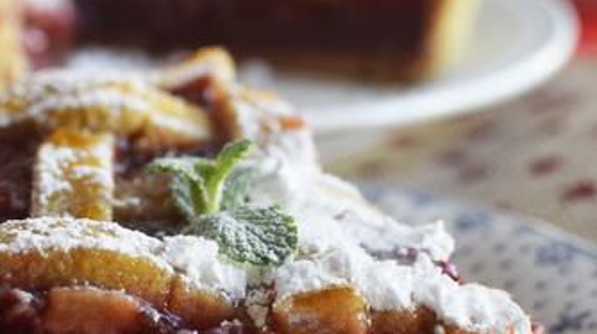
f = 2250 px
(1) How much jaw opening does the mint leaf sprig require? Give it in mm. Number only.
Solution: 17
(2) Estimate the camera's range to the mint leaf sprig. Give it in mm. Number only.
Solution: 349
